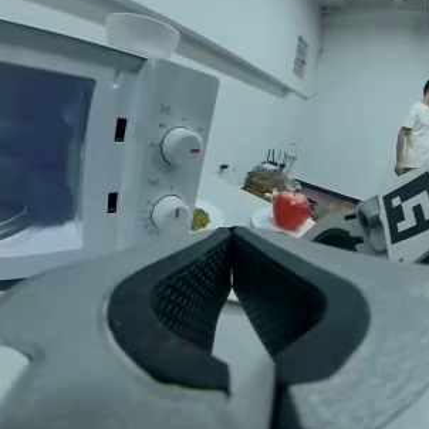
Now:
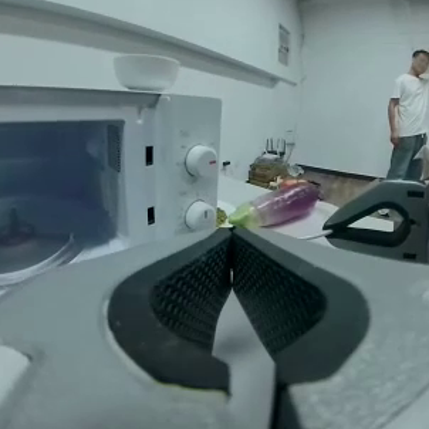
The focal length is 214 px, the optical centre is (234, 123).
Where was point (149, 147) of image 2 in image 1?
[123, 119]
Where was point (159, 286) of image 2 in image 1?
on the gripper
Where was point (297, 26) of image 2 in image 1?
[317, 40]
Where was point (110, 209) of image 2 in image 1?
[72, 187]
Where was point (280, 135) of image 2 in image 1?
[283, 147]
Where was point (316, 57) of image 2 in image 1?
[331, 74]
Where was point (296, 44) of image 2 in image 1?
[313, 59]
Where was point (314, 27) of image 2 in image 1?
[334, 44]
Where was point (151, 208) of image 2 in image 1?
[114, 193]
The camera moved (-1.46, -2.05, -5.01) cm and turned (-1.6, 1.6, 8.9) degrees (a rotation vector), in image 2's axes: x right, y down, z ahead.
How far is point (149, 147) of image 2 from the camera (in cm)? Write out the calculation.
In image 1: (123, 119)
Lens distortion: too large to triangulate
Estimated depth: about 24.9 cm
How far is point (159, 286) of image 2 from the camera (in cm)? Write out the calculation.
In image 1: it moves with the camera, so can't triangulate
Estimated depth: about 5.6 cm
